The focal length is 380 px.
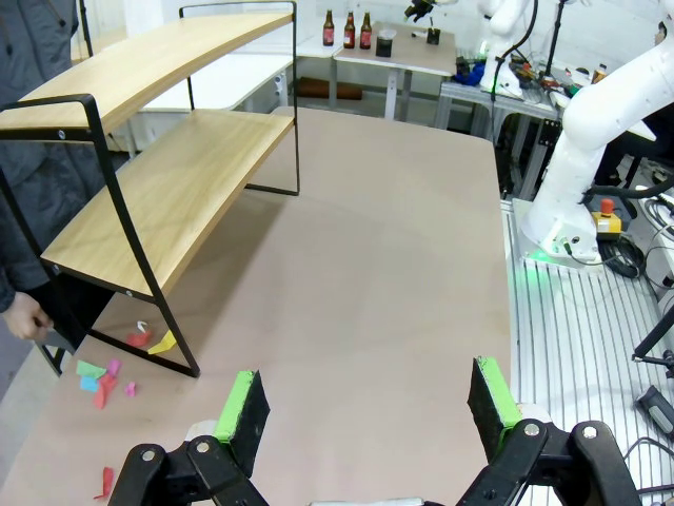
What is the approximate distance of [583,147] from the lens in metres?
0.662

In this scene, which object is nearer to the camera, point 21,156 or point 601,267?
point 21,156

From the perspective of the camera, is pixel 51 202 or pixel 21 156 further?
pixel 51 202

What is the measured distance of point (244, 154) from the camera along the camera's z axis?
20.24 inches

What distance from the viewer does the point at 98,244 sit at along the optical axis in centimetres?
38.0

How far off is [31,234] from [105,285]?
13.0 cm

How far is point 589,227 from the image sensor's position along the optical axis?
0.791 metres

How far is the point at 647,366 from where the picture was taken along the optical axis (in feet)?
2.004

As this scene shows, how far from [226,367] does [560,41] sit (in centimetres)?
365.0

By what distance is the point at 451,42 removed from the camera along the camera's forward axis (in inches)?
85.11

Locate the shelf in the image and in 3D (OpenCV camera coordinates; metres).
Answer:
[159, 201], at (-0.226, -0.072, 0.435)

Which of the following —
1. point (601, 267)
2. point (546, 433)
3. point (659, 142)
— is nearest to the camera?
point (546, 433)

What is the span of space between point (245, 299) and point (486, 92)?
1660 mm

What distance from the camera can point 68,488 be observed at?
0.315 m

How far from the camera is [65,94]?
0.263 meters

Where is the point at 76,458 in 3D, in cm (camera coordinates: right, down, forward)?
(-32.8, 24.5, 34.5)

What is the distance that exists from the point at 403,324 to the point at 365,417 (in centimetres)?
14.8

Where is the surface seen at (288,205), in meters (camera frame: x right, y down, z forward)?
(-0.099, -0.101, 0.699)
